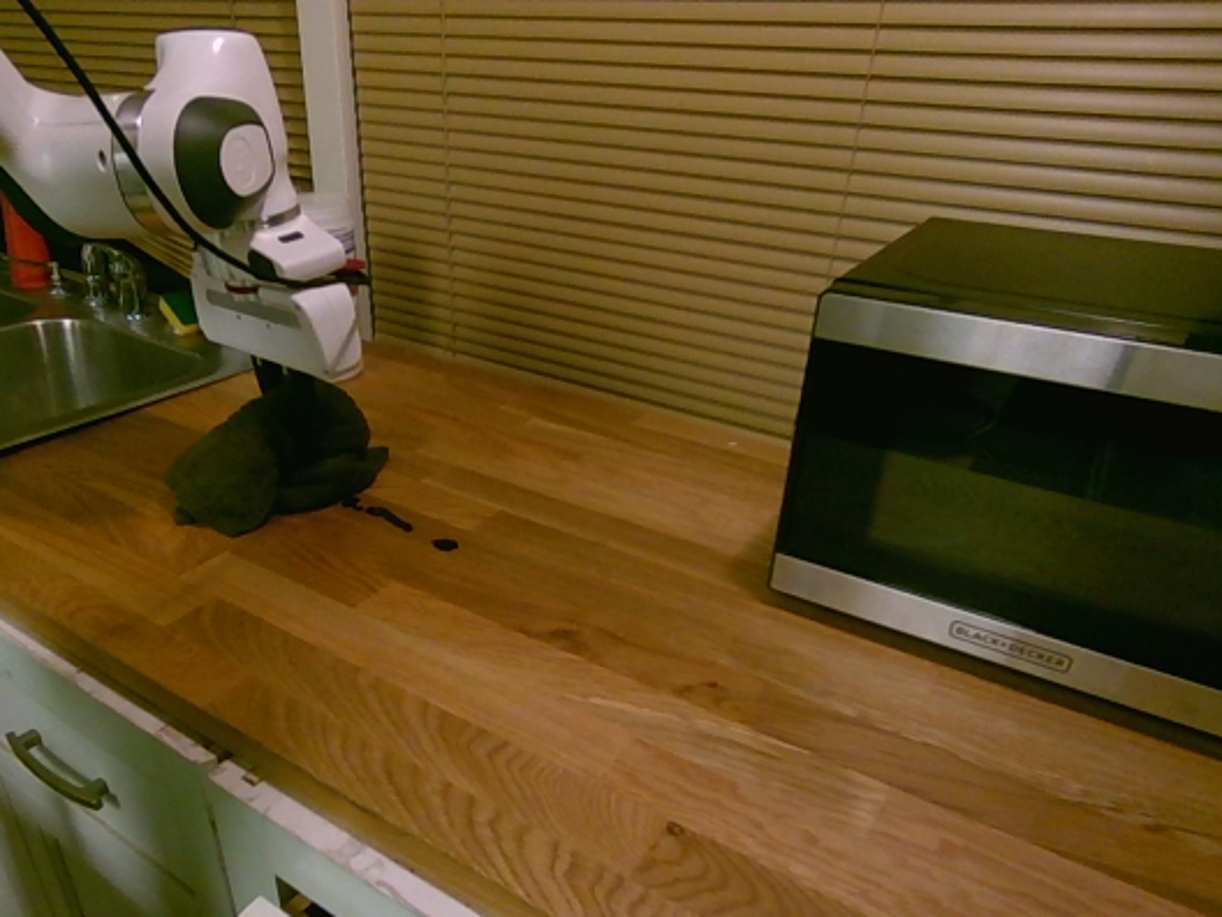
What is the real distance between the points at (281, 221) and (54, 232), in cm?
16.4
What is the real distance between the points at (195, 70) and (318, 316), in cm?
18.1
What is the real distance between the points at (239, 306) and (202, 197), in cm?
18.1
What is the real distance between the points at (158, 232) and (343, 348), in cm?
15.7
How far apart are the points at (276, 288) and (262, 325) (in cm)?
6.4
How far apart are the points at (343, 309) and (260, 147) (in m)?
0.130
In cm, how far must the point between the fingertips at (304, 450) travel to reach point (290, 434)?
2.0
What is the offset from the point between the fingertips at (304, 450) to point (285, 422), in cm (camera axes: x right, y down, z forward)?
-1.4, -2.4, -1.7
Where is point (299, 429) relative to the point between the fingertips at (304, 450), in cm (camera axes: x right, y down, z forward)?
0.3, -1.5, -3.4
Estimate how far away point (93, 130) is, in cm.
60.3
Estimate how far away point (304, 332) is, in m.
0.730
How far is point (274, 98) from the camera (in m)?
0.691
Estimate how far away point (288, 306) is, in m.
0.734
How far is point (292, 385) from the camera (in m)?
0.795
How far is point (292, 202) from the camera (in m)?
0.725
